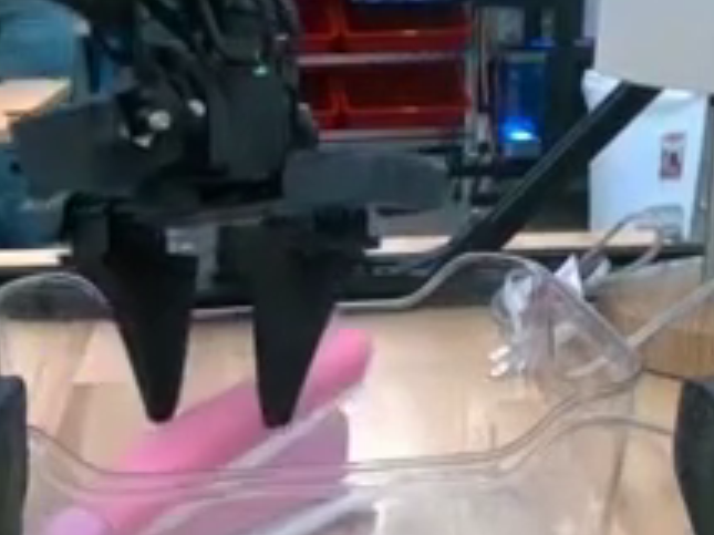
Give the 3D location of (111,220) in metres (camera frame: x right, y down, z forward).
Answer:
(-0.096, -0.018, 0.412)

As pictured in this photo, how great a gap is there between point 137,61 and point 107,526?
172 millimetres

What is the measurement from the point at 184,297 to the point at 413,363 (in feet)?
0.87

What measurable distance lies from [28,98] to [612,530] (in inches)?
77.38

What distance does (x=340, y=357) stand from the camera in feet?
1.57

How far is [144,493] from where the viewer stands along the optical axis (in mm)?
403

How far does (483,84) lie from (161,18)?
363.2 cm

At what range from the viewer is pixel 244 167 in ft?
1.14

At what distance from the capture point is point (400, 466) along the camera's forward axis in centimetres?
53.8

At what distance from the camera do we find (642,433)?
59.4 cm

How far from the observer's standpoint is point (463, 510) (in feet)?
1.68

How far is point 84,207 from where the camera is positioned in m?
0.41

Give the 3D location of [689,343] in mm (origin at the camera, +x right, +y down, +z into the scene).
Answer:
(196, 45, 660)

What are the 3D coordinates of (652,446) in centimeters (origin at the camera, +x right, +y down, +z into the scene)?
(15.3, 9.4, 58.0)

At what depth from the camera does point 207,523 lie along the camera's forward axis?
0.43 meters

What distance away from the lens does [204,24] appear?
0.34 m

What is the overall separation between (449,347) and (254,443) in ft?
0.96
